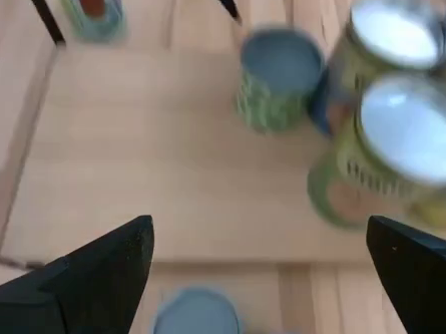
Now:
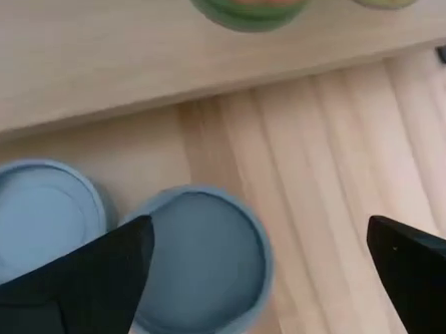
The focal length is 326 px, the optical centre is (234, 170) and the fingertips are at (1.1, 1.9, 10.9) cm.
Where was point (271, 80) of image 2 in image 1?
[349, 261]
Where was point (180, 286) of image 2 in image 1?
out of view
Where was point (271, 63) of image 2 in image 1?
[351, 252]
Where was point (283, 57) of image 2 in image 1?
[360, 250]
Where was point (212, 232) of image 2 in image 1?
out of view
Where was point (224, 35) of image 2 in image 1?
[326, 229]
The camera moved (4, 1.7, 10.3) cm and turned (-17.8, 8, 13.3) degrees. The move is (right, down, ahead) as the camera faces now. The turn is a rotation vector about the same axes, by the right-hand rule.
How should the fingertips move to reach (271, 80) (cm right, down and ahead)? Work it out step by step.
Same point in image 1: (349, 261)
Lens distortion: small
With the camera's turn undone = (349, 261) rotated by (17.8, -8, -13.3) degrees = (303, 135)
Shift in y = 135 - 80 = 55 px
Pixels from centre = 135 - 170 = -35 px
Depth = (focal length * move down - pixels from centre * move ahead) / shift = (326 * 1.7 - (-35) * 10.3) / 55 = (554.2 - (-360.5)) / 55 = 914.7 / 55 = 16.6 cm
Right of the camera = (x - centre x) * depth / focal length = (271 - 234) * 16.6 / 326 = 1.9 cm
Down from the camera = (y - centre y) * depth / focal length = (80 - 170) * 16.6 / 326 = -4.6 cm
From the fingertips = (right, down, depth) - fingertips = (1.9, -4.6, 16.6) - (1.1, 1.9, 10.9) = (0.8, -6.5, 5.7) cm
Between the fingers? no
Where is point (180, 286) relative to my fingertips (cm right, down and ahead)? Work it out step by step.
Same point in image 1: out of view, so can't triangulate
Depth ~ 13.5 cm
Right of the camera = (x - centre x) * depth / focal length = (180 - 234) * 13.5 / 326 = -2.2 cm
Down from the camera = (y - centre y) * depth / focal length = (286 - 170) * 13.5 / 326 = 4.8 cm
From the fingertips = (right, down, depth) - fingertips = (-2.2, 4.8, 13.5) - (1.1, 1.9, 10.9) = (-3.3, 2.9, 2.6) cm
Between the fingers? no
